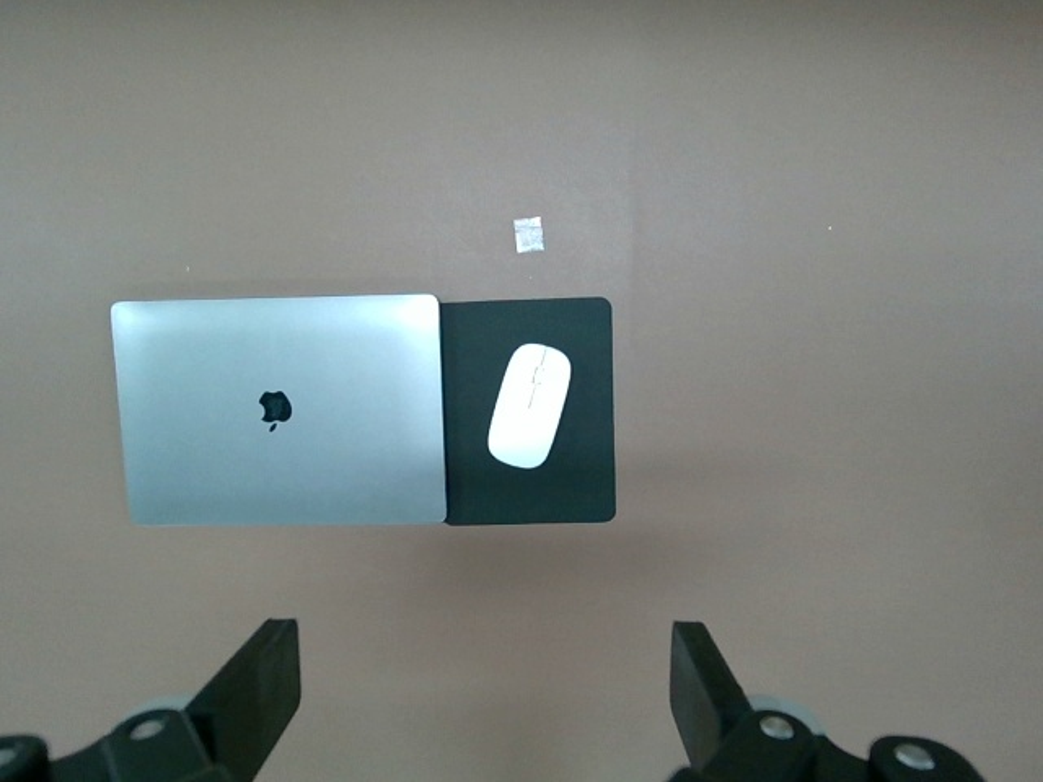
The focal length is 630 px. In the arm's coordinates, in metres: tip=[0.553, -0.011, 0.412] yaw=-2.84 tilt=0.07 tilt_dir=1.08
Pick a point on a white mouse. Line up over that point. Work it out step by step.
White mouse: pixel (533, 390)
Spot straight below the gripper: (538, 404)
Gap right in the picture: about -0.004 m
Gap up in the picture: about 0.013 m
Picture right, in the arm's axes = (cos(yaw), sin(yaw)) = (cos(-2.84), sin(-2.84)) = (-0.955, -0.297)
Picture up, in the arm's axes = (-sin(yaw), cos(yaw)) = (0.297, -0.955)
Move = gap right * picture right + gap up * picture up = -0.004 * (-0.955, -0.297) + 0.013 * (0.297, -0.955) = (0.008, -0.011) m
Goal = tip + move = (0.553, -0.011) + (0.008, -0.011) = (0.561, -0.022) m
Length of the move = sqrt(0.008^2 + (-0.011)^2) = 0.014 m
Lined up already (within 0.02 m)? 0.014 < 0.02, so yes
